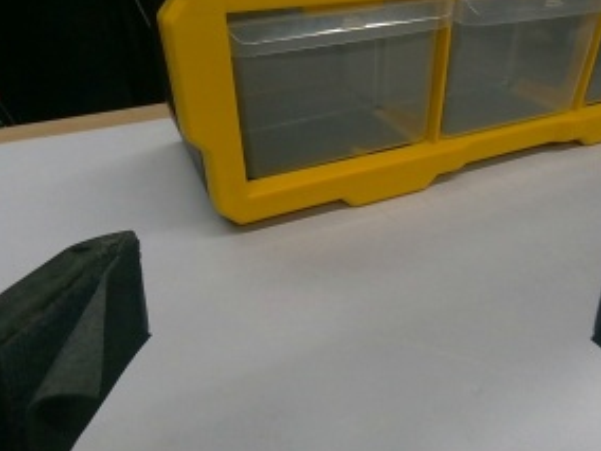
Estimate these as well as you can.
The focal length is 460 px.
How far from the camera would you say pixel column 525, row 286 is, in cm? Around 20.5 centimeters.
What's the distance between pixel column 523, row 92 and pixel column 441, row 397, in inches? 8.4 inches
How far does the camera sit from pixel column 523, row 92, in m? 0.286 meters from the camera.
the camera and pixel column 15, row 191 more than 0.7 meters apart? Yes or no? No
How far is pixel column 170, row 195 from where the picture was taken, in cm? That's 28.9 centimeters.
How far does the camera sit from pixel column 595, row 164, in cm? Close to 30.2 centimeters.
